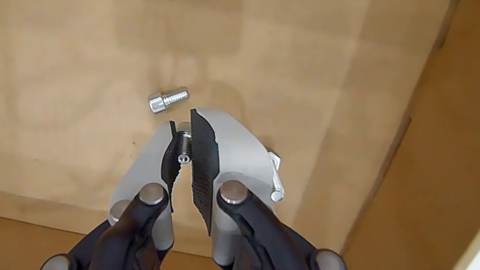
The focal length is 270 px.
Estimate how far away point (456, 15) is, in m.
0.122
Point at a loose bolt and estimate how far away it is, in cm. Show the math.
Position in the image: (168, 101)
Edges: (149, 106), (188, 93)
Size in the image = sqrt((188 - 149)^2 + (106 - 93)^2) = 41 px
Physical size: about 2.2 cm
Depth = focal length * physical size / size in the image = 270 * 2.2 / 41 = 14.5 cm
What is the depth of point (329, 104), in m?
0.148
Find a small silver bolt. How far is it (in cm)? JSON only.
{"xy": [182, 143], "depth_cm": 12.4}
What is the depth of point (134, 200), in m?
0.087
